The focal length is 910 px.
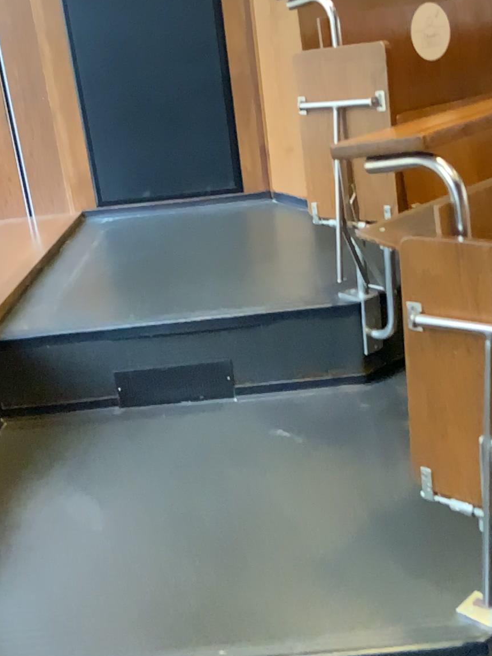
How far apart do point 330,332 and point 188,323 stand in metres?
0.36

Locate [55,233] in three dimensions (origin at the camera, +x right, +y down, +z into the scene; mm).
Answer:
(-697, -347, 3350)

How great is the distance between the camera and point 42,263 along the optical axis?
294cm

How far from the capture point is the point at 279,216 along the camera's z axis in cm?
319

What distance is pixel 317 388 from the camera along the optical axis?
7.71 ft

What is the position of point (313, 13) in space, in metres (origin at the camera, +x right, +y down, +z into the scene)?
(0.16, -0.75, 2.16)

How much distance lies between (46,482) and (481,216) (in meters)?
1.17

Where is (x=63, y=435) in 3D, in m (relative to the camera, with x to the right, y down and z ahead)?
(-0.45, 0.26, 2.27)

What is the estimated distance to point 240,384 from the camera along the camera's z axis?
2377mm

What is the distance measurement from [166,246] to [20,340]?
744 millimetres

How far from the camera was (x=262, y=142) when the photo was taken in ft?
11.1

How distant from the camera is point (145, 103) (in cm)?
340

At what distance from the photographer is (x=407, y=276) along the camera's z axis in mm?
1303

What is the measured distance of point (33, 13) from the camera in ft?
10.8

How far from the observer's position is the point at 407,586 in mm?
1563
